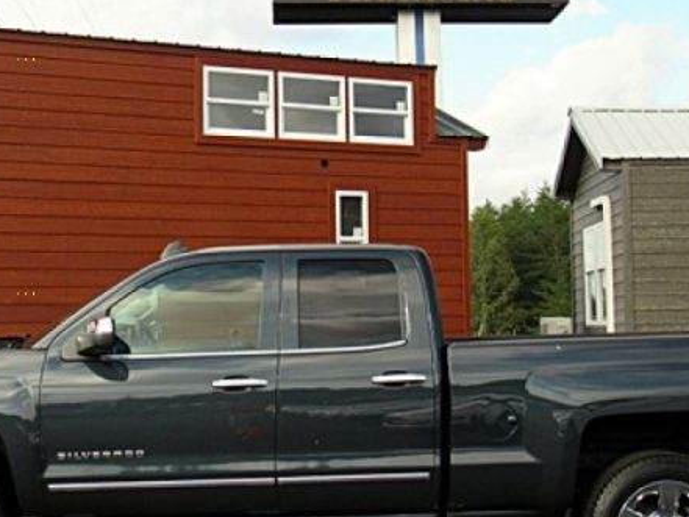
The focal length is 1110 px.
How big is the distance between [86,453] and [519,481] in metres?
2.17

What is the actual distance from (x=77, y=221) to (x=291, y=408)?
7709 millimetres

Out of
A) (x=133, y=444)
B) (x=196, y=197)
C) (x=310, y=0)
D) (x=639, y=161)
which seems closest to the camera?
(x=133, y=444)

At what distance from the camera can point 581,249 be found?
22.3 metres

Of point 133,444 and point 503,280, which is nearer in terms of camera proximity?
point 133,444

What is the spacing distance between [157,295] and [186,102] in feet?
25.9

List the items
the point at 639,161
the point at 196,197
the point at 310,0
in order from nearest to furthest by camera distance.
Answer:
the point at 196,197 < the point at 639,161 < the point at 310,0

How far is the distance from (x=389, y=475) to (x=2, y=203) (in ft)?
26.4

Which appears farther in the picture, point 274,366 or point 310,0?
point 310,0

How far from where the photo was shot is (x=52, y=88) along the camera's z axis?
12.7 m

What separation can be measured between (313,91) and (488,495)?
30.4ft

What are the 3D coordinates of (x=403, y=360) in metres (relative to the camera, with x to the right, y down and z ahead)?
(0.30, 0.52, 5.70)

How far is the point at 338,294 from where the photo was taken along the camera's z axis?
19.4 feet

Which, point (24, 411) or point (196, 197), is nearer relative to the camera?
point (24, 411)

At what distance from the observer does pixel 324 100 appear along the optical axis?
14.3 meters

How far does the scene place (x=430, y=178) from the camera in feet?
48.3

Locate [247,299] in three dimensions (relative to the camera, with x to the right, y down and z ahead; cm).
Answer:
(-51, 21, 587)

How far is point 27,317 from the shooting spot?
1241 centimetres

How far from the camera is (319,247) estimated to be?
6.04 metres

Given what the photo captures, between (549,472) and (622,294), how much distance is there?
13.7 meters

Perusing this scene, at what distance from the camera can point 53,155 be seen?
12.7 metres

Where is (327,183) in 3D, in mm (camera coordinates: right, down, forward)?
(-219, -954, 14049)

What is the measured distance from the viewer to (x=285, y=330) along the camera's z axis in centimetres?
578
